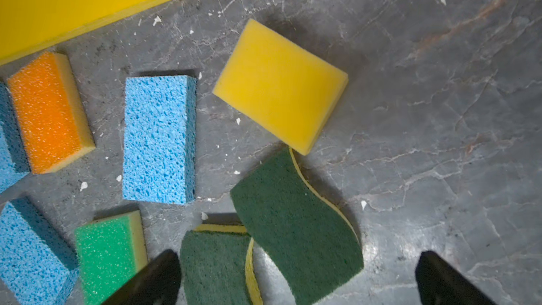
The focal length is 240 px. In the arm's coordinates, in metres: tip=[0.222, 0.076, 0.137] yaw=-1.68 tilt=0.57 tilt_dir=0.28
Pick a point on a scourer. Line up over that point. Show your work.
Scourer: pixel (276, 82)
Spot straight below the gripper: (330, 188)
Offset right in the picture ≈ -0.041 m
Offset up in the picture ≈ 0.087 m
Picture right, in the arm's axes = (cos(yaw), sin(yaw)) = (cos(-1.68), sin(-1.68)) = (-0.109, -0.994)
Picture up, in the arm's axes = (-sin(yaw), cos(yaw)) = (0.994, -0.109)
Move = offset right · picture right + offset up · picture up = -0.041 · (-0.109, -0.994) + 0.087 · (0.994, -0.109) = (0.091, 0.031) m
Target = tip + move = (0.222, 0.076) + (0.091, 0.031) = (0.313, 0.107) m
Length of the move = √(0.091² + 0.031²) = 0.096 m
Lined up before the move (within 0.02 m)? 0.096 ≥ 0.02, so no
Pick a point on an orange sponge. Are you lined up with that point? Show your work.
Orange sponge: pixel (57, 135)
Spot straight below the gripper: (330, 188)
Offset right in the picture ≈ -0.298 m
Offset up in the picture ≈ 0.047 m
Picture right, in the arm's axes = (cos(yaw), sin(yaw)) = (cos(-1.68), sin(-1.68)) = (-0.109, -0.994)
Picture up, in the arm's axes = (-sin(yaw), cos(yaw)) = (0.994, -0.109)
Move = offset right · picture right + offset up · picture up = -0.298 · (-0.109, -0.994) + 0.047 · (0.994, -0.109) = (0.079, 0.291) m
Target = tip + move = (0.222, 0.076) + (0.079, 0.291) = (0.301, 0.367) m
Length of the move = √(0.079² + 0.291²) = 0.302 m
Lined up (within 0.02 m)? 0.302 ≥ 0.02, so no
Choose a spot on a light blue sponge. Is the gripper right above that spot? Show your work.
Light blue sponge: pixel (160, 97)
Spot straight below the gripper: (330, 188)
Offset right in the picture ≈ -0.168 m
Offset up in the picture ≈ 0.082 m
Picture right, in the arm's axes = (cos(yaw), sin(yaw)) = (cos(-1.68), sin(-1.68)) = (-0.109, -0.994)
Picture up, in the arm's axes = (-sin(yaw), cos(yaw)) = (0.994, -0.109)
Move = offset right · picture right + offset up · picture up = -0.168 · (-0.109, -0.994) + 0.082 · (0.994, -0.109) = (0.100, 0.158) m
Target = tip + move = (0.222, 0.076) + (0.100, 0.158) = (0.322, 0.234) m
Length of the move = √(0.100² + 0.158²) = 0.187 m
Lined up (within 0.02 m)? 0.187 ≥ 0.02, so no
